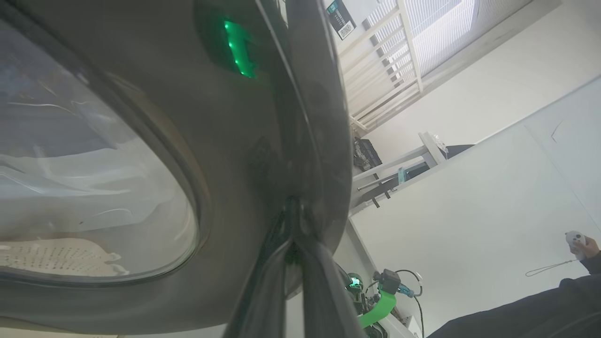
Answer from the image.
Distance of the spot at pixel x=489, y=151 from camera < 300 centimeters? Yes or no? Yes
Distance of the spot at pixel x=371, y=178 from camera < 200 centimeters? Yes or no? Yes
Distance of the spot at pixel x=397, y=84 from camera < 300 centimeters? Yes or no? Yes
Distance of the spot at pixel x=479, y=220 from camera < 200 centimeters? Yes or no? Yes
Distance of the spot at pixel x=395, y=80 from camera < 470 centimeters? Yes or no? Yes
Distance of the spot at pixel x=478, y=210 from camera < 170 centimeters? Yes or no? Yes
